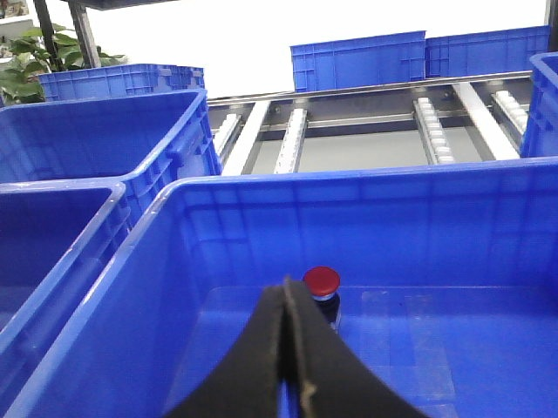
[request] Fingertips to the red button: how far?
[reply] about 33.1 cm
